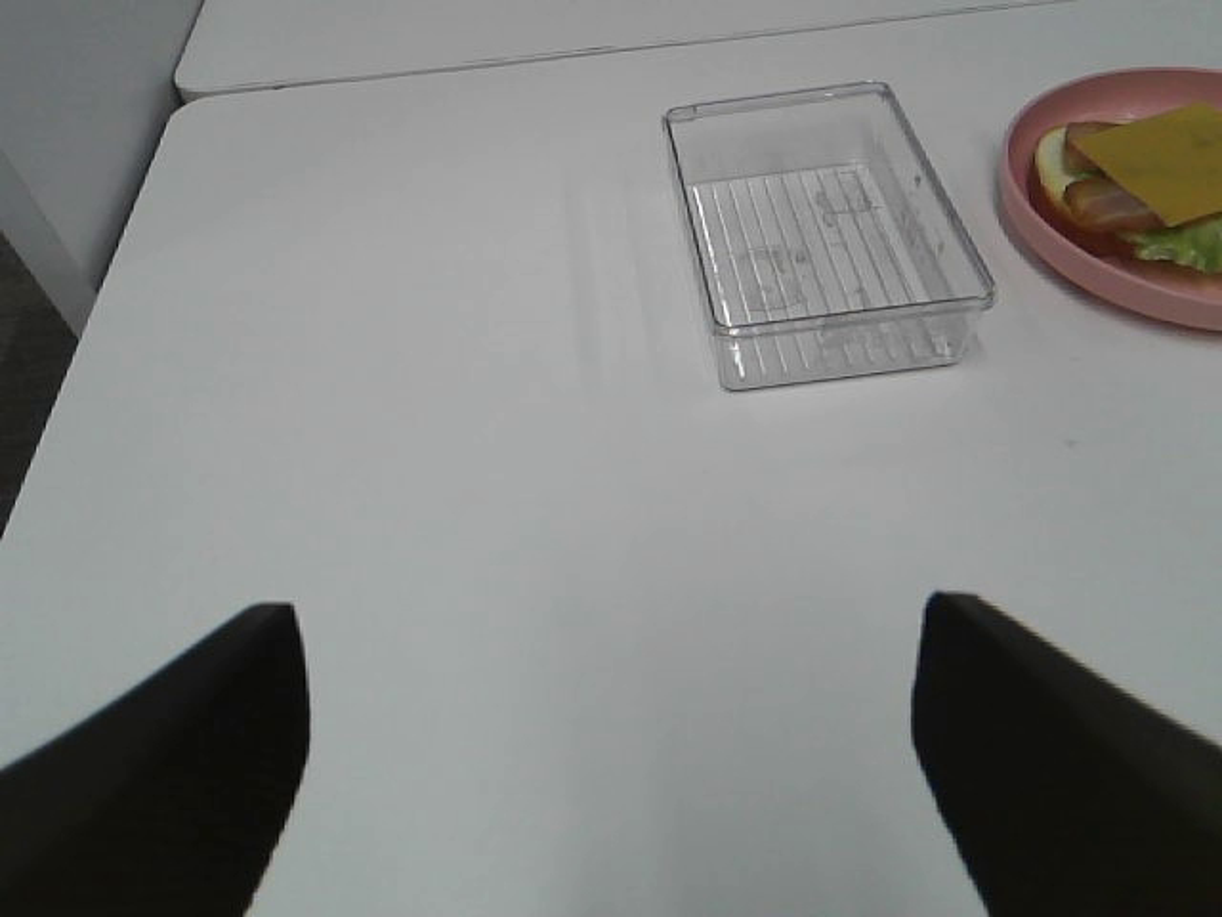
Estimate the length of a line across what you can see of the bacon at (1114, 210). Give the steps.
True size: about 2.8 cm
Endpoints: (1114, 182), (1114, 232)
Apparent size = 232 - 182 = 50 px
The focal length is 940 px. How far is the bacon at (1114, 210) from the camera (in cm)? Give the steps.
Distance from the camera = focal length * true size / apparent size = 940 * 2.8 / 50 = 52.6 cm
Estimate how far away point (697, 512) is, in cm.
43.0
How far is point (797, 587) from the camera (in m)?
0.401
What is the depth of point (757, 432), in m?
0.458
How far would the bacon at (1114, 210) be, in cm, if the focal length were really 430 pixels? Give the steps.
Distance from the camera = focal length * true size / apparent size = 430 * 2.8 / 50 = 24.1 cm
